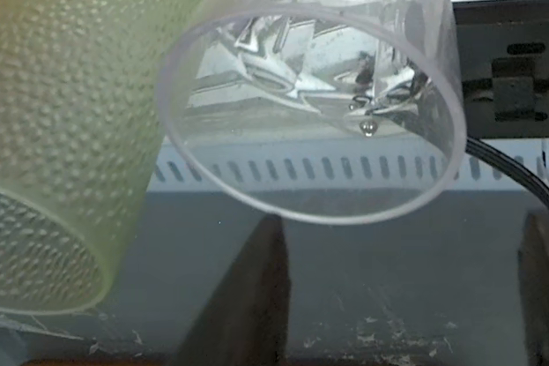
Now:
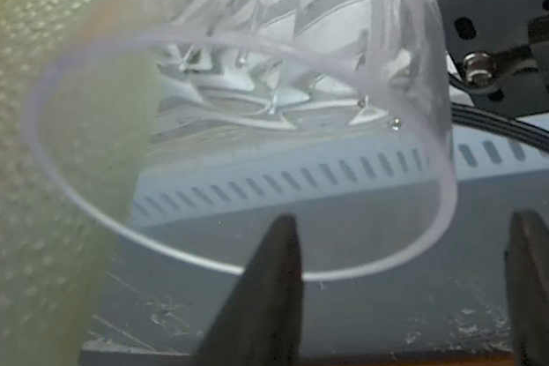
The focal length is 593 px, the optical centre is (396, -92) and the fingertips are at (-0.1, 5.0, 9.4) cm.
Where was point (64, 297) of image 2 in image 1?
[130, 206]
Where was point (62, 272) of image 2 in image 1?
[131, 185]
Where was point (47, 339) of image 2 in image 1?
[118, 235]
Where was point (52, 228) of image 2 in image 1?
[129, 150]
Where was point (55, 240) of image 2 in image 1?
[130, 159]
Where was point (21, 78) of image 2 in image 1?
[114, 28]
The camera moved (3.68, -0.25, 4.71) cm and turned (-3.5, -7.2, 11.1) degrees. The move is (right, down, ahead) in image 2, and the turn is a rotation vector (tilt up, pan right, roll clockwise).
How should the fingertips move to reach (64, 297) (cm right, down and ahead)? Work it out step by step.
Match in image 1: (130, 206)
Lens distortion: small
Without the rotation = (130, 206) rotated by (3.5, 7.2, -11.1) degrees = (275, 186)
Shift in x = 275 - 64 = 211 px
Pixels from centre = 275 - 396 = -121 px
Depth = (focal length * move right - pixels from centre * move ahead) / shift = (593 * 3.68 - (-121) * 4.71) / 211 = (2182.24 - (-569.91)) / 211 = 2752.15 / 211 = 13.0 cm
Right of the camera ~ -7.3 cm
Down from the camera ~ 8.0 cm
From the fingertips = (right, down, depth) - fingertips = (-7.3, 8.0, 13.0) - (-0.1, 5.0, 9.4) = (-7.2, 3.0, 3.6) cm
Between the fingers? no
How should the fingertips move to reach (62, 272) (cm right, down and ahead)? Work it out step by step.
Match in image 1: (131, 185)
Lens distortion: small
Without the rotation = (131, 185) rotated by (3.5, 7.2, -11.1) degrees = (271, 168)
Shift in x = 271 - 62 = 209 px
Pixels from centre = 271 - 396 = -125 px
Depth = (focal length * move right - pixels from centre * move ahead) / shift = (593 * 3.68 - (-125) * 4.71) / 209 = (2182.24 - (-588.75)) / 209 = 2770.99 / 209 = 13.3 cm
Right of the camera ~ -7.5 cm
Down from the camera ~ 7.6 cm
From the fingertips = (right, down, depth) - fingertips = (-7.5, 7.6, 13.3) - (-0.1, 5.0, 9.4) = (-7.4, 2.6, 3.9) cm
Between the fingers? no
